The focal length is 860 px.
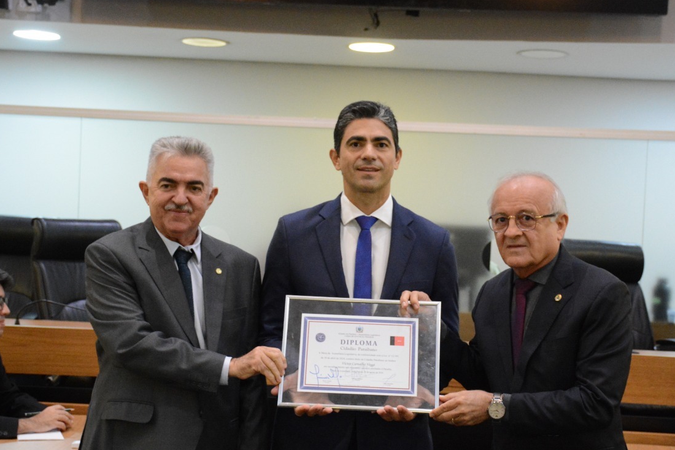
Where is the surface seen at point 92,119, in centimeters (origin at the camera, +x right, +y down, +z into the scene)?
(-155, -66, 550)

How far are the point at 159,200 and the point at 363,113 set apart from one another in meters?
0.53

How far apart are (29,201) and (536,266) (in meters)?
4.50

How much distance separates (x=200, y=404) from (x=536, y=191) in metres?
0.93

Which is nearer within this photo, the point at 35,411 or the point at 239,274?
the point at 239,274

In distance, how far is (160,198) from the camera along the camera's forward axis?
2.03 meters

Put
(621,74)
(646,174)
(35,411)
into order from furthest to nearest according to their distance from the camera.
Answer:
(621,74), (646,174), (35,411)

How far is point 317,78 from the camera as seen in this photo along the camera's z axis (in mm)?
6932

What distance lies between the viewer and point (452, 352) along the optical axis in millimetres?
2134

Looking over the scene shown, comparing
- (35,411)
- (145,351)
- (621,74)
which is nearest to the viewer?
(145,351)

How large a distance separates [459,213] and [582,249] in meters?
0.84

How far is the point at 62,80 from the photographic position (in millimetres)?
7015

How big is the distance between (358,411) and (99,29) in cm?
449

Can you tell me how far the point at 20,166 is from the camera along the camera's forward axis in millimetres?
5693

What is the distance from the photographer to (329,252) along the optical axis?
2.07m

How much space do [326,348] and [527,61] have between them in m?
4.81

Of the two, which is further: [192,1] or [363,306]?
[192,1]

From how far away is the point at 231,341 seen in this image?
2.05 meters

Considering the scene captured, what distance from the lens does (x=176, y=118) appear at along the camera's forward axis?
542 cm

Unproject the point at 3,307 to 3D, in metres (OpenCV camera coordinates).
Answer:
(-1.21, 0.30, 3.12)

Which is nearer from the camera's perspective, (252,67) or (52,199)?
(52,199)

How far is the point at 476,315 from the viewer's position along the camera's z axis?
2.18 metres

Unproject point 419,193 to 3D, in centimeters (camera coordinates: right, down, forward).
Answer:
(50, -19, 525)
